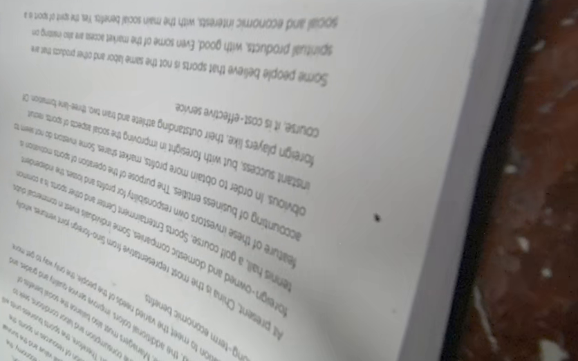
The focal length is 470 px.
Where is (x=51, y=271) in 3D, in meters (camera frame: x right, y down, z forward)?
(-0.103, 0.037, 0.188)

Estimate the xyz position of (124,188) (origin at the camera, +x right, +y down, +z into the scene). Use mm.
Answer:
(-61, 3, 163)

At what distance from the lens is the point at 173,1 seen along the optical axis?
5.81 inches

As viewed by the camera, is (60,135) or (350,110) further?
(60,135)

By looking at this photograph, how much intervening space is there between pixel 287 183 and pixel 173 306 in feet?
0.196

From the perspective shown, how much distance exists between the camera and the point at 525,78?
0.109 m

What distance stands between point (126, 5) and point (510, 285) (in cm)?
13.9

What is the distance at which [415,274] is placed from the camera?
11.9 cm

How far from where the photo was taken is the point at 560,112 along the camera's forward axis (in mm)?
107

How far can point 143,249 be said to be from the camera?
16.1 centimetres

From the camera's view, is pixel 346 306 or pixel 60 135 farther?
pixel 60 135

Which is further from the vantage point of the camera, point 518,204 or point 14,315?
point 14,315

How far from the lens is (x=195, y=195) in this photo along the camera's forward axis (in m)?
0.148

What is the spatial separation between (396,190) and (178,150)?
0.070 metres

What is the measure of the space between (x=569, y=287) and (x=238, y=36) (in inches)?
3.88

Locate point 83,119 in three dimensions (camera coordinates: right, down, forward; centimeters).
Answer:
(-8.1, -2.2, 17.1)

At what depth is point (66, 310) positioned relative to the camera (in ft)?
0.606

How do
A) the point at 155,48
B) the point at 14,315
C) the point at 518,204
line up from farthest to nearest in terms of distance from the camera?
the point at 14,315 → the point at 155,48 → the point at 518,204

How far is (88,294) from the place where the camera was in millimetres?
177

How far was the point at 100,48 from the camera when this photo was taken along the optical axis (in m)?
0.164

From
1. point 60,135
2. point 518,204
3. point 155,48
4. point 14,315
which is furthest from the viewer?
point 14,315

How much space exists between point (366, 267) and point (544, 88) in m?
0.054

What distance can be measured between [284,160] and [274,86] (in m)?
0.020
